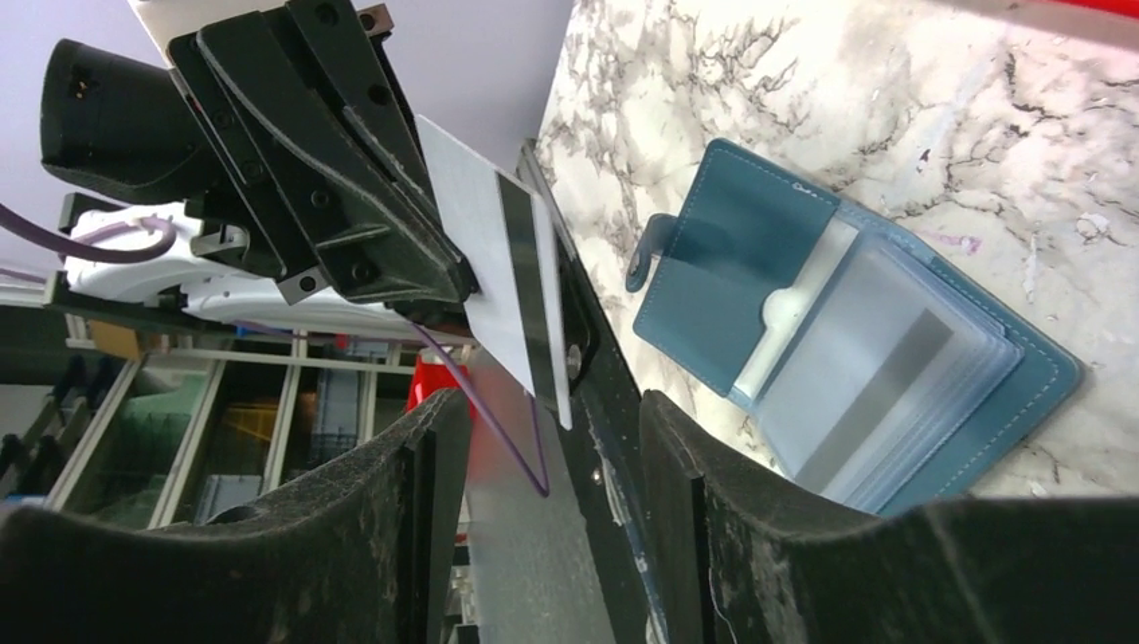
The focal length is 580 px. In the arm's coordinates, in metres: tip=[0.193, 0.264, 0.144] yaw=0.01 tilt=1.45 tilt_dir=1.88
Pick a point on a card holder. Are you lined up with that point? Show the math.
Card holder: pixel (752, 231)
Spot straight below the gripper: (895, 430)
Error right in the picture ≈ -0.033 m
Error up in the picture ≈ 0.088 m
Picture right, in the arm's axes = (cos(yaw), sin(yaw)) = (cos(0.01), sin(0.01)) = (1.000, 0.010)
Picture up, in the arm's axes = (-sin(yaw), cos(yaw)) = (-0.010, 1.000)
Move = error right × picture right + error up × picture up = -0.033 × (1.000, 0.010) + 0.088 × (-0.010, 1.000) = (-0.034, 0.088) m
Target = tip + move = (0.193, 0.264) + (-0.034, 0.088) = (0.159, 0.352) m
Distance to move = √((-0.034)² + 0.088²) = 0.094 m
Lined up (within 0.02 m)? 0.094 ≥ 0.02, so no
